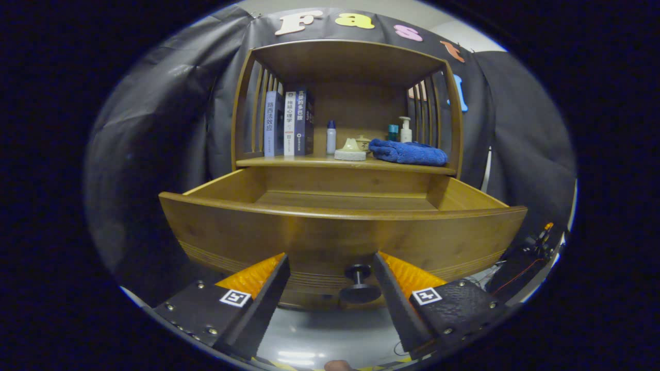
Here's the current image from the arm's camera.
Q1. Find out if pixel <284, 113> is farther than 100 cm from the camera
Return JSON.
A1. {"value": false}

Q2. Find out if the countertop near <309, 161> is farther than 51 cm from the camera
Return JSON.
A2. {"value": false}

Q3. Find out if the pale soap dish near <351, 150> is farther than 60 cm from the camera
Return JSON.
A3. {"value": false}

